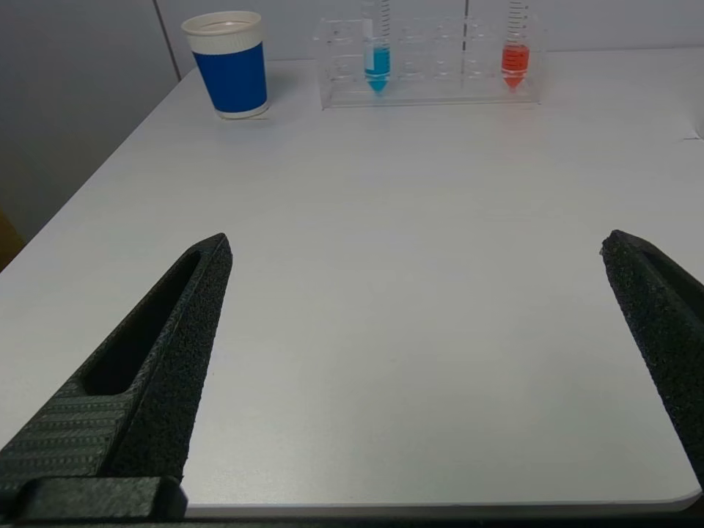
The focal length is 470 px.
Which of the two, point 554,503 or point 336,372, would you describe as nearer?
point 554,503

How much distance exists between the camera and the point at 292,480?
0.225 m

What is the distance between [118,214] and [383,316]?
252 mm

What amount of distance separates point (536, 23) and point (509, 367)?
0.498 m

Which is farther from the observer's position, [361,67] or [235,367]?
[361,67]

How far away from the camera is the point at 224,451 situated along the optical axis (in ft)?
0.786

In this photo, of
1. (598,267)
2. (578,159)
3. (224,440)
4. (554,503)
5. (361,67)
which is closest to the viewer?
(554,503)

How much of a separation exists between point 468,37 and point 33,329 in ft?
1.901

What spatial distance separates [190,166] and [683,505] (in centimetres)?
44.3

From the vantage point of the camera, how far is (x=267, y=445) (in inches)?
9.43

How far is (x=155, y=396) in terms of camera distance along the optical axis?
8.0 cm

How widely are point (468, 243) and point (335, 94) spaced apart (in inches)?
11.61

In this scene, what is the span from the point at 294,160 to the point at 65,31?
516 millimetres

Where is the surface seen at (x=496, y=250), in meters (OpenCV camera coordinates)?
(0.104, -0.010, 0.330)

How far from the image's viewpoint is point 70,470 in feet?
0.215

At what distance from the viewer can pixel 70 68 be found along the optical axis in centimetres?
76.0

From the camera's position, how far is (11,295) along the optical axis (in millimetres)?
344

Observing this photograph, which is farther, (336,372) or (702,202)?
(702,202)

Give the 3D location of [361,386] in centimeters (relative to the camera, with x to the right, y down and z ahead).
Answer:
(0.6, 6.7, 25.8)

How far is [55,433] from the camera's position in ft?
0.232

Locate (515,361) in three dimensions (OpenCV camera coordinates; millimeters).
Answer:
(92, 55, 260)

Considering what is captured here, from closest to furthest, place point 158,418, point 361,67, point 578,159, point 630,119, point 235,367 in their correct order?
1. point 158,418
2. point 235,367
3. point 578,159
4. point 630,119
5. point 361,67

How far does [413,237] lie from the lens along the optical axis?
1.145 ft
